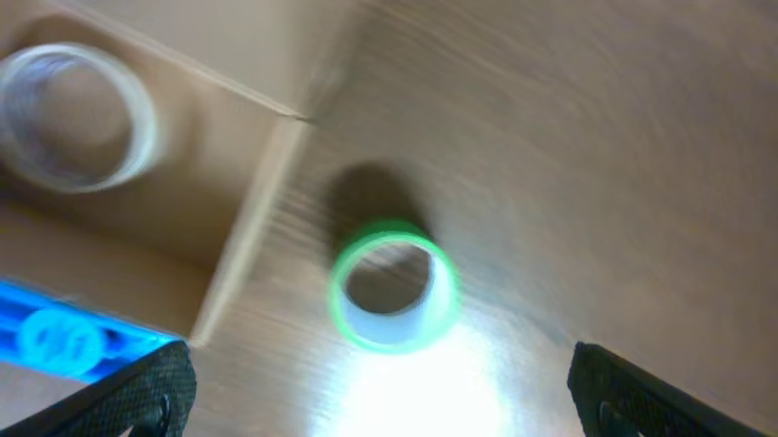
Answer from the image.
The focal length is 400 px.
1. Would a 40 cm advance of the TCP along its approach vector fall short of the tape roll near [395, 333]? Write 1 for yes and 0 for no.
0
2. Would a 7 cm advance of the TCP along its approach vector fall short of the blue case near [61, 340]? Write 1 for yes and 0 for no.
1
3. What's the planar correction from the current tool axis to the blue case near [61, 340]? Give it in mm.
The gripper should go 229 mm left and 122 mm down.
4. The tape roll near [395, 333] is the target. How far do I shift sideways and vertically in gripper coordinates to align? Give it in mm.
Move 7 mm right and 133 mm down.
